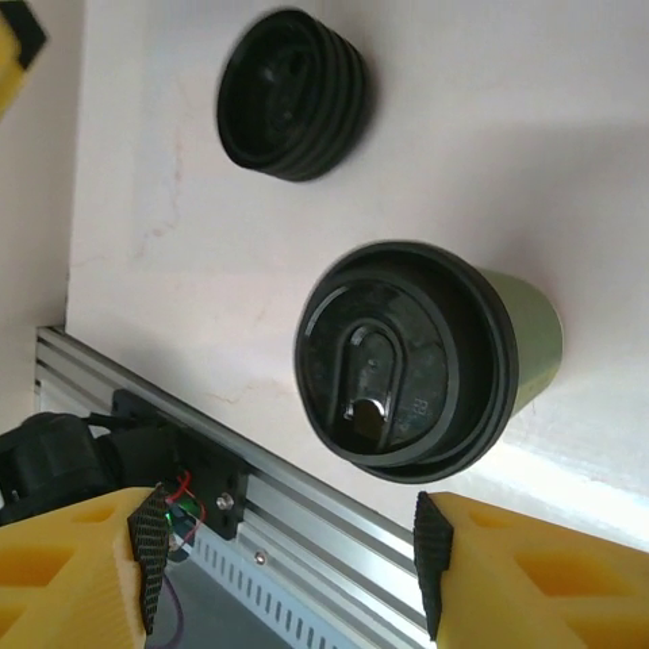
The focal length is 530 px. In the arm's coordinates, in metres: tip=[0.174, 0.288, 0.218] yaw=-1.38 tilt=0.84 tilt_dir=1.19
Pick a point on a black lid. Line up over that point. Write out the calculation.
Black lid: pixel (409, 354)
Going straight down, the gripper lands at: (509, 419)
Gap right in the image ≈ -0.029 m
Gap up in the image ≈ 0.020 m
Image right, in the arm's axes = (cos(yaw), sin(yaw)) = (cos(-1.38), sin(-1.38)) = (0.190, -0.982)
Image up, in the arm's axes = (-sin(yaw), cos(yaw)) = (0.982, 0.190)
Move = gap right × image right + gap up × image up = -0.029 × (0.190, -0.982) + 0.020 × (0.982, 0.190) = (0.014, 0.032) m
New position = tip + move = (0.174, 0.288) + (0.014, 0.032) = (0.188, 0.320) m
Length of the move = √(0.014² + 0.032²) = 0.035 m
Already lined up (within 0.02 m)? 0.035 ≥ 0.02, so no
